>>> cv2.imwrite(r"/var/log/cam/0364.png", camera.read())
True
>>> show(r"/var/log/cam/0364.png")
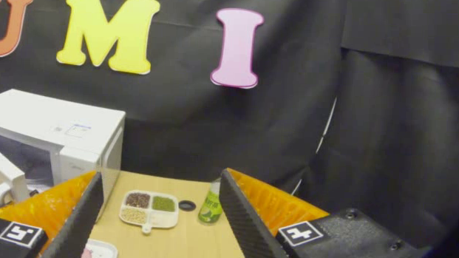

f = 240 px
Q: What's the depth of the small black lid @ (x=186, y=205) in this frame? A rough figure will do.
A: The camera is 68 cm from the small black lid @ (x=186, y=205).
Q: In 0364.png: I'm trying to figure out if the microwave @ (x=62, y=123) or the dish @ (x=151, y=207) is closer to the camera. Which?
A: That's the microwave.
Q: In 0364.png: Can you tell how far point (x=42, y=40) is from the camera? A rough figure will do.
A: The camera is 57 cm from point (x=42, y=40).
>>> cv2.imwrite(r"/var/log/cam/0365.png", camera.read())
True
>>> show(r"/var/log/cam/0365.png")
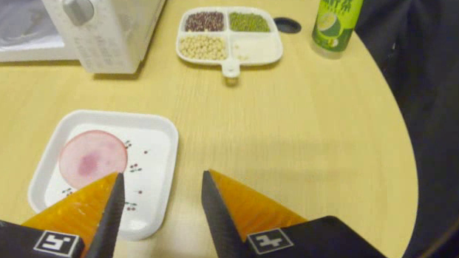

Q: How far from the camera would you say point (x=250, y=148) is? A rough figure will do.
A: Close to 26 cm.
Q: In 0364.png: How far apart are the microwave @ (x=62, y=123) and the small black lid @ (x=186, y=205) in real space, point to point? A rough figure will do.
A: About 45 cm.
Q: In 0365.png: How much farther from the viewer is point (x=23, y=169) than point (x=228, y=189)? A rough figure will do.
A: 8 cm.
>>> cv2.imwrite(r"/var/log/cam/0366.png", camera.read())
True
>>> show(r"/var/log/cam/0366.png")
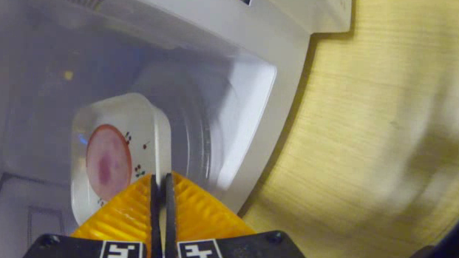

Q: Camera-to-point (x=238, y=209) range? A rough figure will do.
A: Its depth is about 19 cm.
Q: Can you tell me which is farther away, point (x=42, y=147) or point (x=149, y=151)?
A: That would be point (x=42, y=147).
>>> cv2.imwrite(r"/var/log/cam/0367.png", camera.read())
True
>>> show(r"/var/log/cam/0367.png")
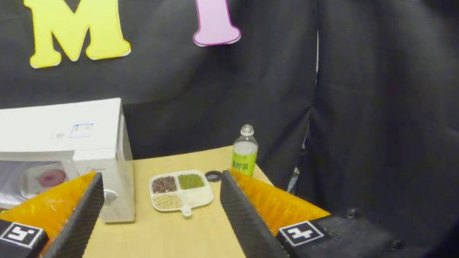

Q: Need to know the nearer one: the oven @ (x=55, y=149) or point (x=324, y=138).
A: The oven @ (x=55, y=149) is nearer.
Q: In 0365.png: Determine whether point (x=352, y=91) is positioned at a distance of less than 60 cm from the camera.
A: Yep
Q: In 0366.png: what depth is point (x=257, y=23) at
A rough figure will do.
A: Roughly 12 cm.
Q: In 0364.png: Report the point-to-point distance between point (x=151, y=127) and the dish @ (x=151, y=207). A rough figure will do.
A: My estimate is 35 cm.
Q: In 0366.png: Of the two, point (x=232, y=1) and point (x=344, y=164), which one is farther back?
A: Point (x=344, y=164) sits farther back.
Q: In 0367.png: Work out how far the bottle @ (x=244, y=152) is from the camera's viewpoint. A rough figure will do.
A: I'd estimate 58 cm.
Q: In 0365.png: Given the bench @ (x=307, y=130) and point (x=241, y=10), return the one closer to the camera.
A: The bench @ (x=307, y=130) is in front.
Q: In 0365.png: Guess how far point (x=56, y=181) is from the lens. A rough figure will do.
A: Looks like 21 cm.
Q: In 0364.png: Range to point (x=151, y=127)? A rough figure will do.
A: 83 cm, roughly.
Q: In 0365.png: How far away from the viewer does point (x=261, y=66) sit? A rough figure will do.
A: Approximately 32 cm.
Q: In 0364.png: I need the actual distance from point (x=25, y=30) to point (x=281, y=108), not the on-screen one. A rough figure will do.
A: Just about 103 cm.
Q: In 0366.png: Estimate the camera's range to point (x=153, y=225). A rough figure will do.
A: About 9 cm from the camera.
